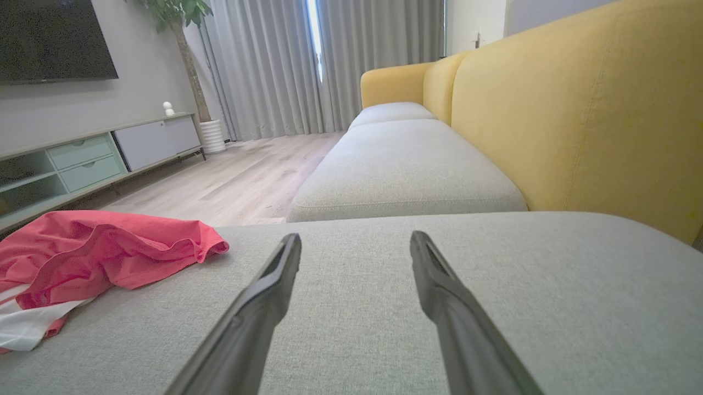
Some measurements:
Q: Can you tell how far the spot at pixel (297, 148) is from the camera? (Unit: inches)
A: 114
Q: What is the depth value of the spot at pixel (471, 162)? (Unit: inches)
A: 29
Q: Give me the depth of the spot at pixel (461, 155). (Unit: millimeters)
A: 783
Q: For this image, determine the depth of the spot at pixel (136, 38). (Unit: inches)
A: 98
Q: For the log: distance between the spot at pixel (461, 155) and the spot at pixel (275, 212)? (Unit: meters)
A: 1.01
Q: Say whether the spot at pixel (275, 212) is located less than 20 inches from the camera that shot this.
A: No
